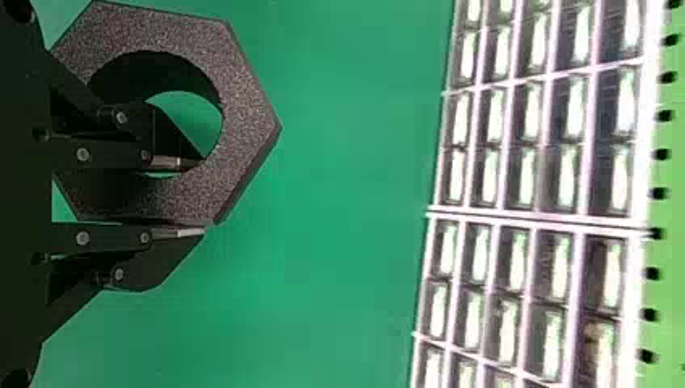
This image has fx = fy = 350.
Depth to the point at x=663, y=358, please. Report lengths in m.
0.407
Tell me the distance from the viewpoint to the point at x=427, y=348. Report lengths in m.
0.445
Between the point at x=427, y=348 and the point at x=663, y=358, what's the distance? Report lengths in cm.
27.2
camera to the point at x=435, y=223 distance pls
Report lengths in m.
0.463
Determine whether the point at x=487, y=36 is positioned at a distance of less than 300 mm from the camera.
No
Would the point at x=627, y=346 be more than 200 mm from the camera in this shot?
Yes
